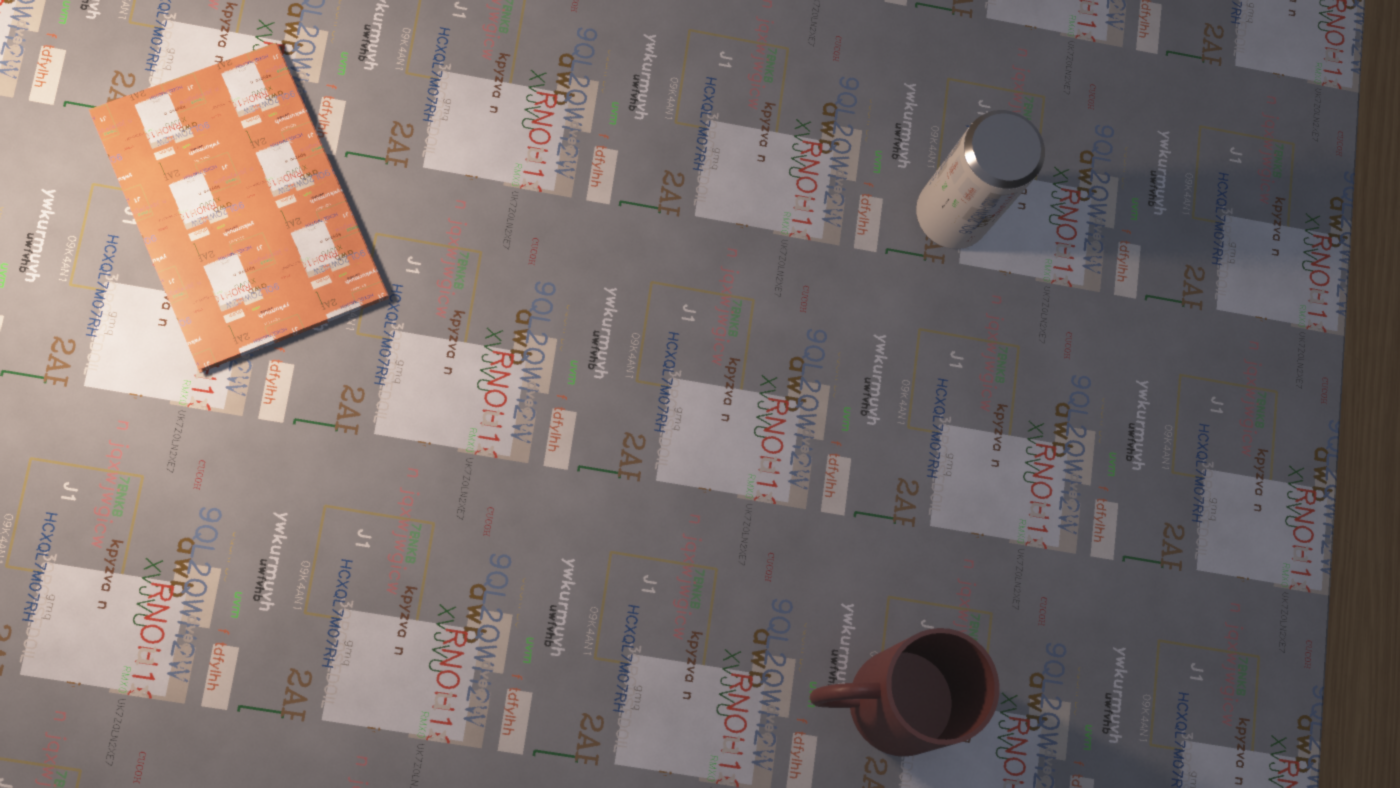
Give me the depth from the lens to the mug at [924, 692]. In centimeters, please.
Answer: about 135 cm
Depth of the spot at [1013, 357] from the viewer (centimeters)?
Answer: about 142 cm
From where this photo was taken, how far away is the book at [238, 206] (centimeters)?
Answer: about 136 cm
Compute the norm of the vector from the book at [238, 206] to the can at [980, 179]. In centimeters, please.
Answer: about 48 cm
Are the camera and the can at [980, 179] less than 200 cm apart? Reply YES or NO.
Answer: YES
